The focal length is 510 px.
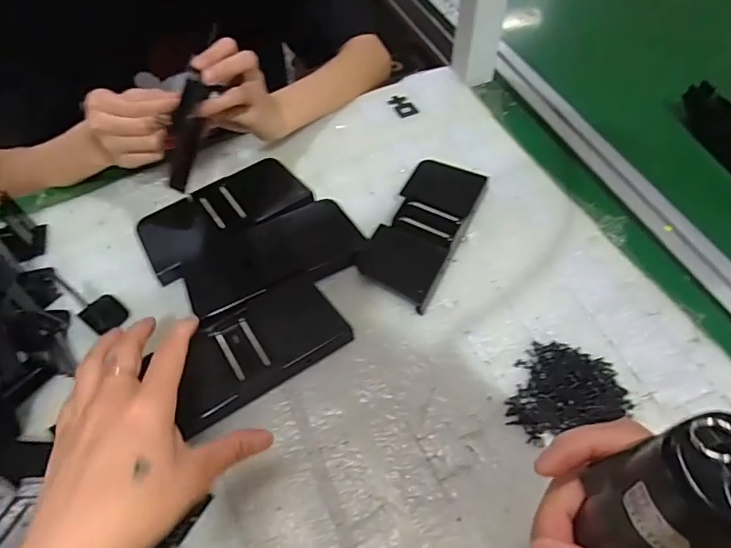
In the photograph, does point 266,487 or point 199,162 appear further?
point 199,162

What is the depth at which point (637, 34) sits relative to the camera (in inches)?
54.62

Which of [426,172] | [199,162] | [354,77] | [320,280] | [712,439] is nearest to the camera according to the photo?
[712,439]

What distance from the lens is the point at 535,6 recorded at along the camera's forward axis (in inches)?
65.18

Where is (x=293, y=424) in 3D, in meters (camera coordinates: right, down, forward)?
(-0.055, 0.116, 0.389)

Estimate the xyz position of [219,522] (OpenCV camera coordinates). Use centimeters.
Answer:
(-10.1, 17.3, 35.0)

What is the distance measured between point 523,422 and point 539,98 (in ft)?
1.317

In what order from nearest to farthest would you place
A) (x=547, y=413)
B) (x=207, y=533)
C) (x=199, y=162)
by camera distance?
(x=207, y=533)
(x=547, y=413)
(x=199, y=162)

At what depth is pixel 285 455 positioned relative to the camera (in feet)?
1.228

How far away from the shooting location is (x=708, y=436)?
0.479 ft

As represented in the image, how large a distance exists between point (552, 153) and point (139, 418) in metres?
0.477

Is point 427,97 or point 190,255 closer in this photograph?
point 190,255

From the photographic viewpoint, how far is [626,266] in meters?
0.463

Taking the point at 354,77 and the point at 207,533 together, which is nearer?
the point at 207,533

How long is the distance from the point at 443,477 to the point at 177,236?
31.5cm

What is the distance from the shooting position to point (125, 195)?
1.754ft

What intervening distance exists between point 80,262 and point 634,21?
1.500 meters

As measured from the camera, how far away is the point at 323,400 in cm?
40.0

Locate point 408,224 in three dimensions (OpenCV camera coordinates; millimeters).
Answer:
(40, -46, 468)

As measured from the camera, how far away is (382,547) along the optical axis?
0.338 meters

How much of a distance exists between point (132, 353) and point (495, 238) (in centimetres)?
32.9

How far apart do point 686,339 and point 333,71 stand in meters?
0.465

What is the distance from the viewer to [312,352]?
40.7cm
